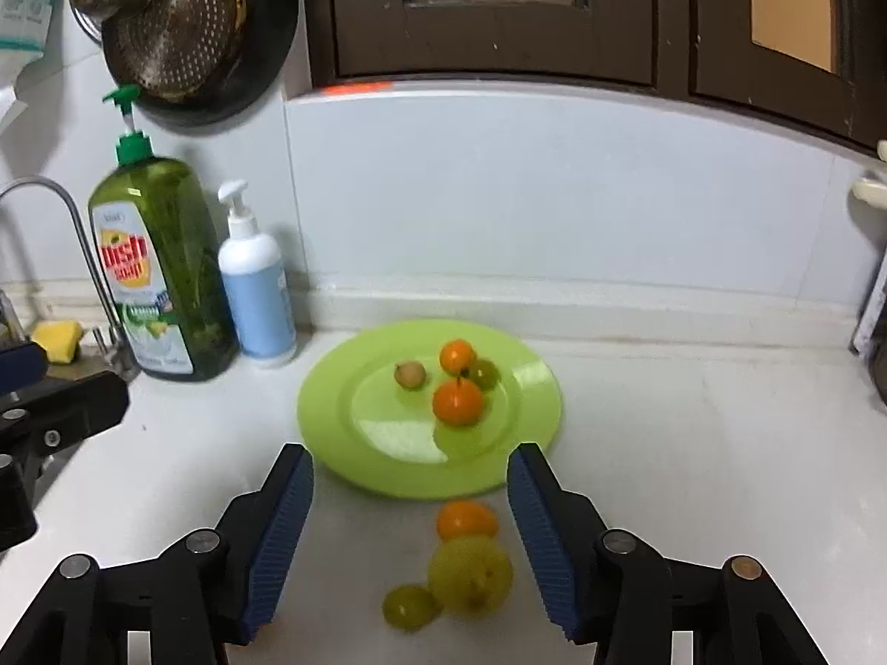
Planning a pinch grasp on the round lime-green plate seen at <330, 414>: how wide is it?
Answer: 22.0 centimeters
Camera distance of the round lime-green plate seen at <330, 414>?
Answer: 37.4 centimeters
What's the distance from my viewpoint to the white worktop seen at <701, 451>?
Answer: 32.3 centimeters
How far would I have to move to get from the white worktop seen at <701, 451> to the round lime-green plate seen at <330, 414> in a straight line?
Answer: 32.0 centimeters
